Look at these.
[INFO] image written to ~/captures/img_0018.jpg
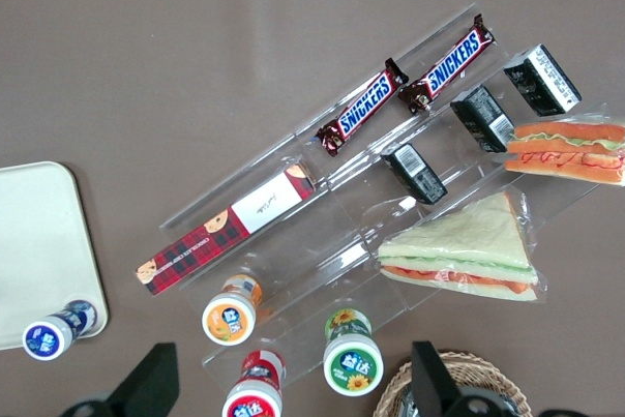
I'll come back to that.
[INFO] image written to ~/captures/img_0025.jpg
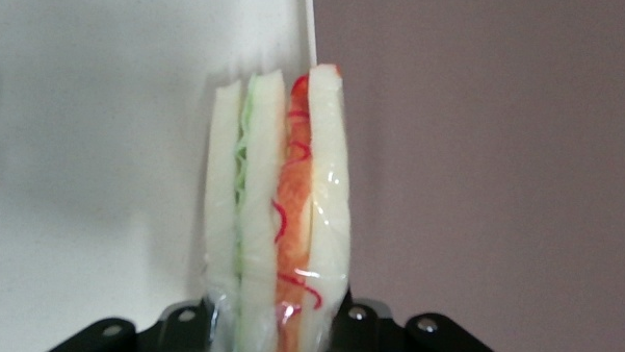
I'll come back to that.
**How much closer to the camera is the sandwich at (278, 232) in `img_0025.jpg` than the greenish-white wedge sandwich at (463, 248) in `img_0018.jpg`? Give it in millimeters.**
239

